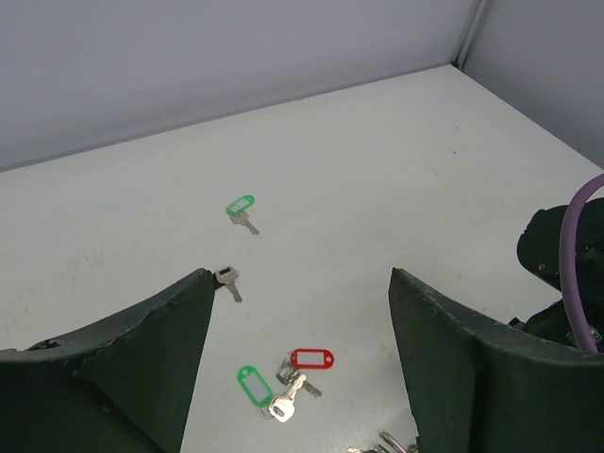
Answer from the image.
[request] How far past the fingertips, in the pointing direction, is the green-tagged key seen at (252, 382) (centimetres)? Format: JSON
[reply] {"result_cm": 4.5}
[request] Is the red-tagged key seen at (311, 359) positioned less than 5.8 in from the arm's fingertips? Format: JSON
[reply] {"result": false}
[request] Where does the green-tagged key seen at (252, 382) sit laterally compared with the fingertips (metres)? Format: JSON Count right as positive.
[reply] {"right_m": -0.055}
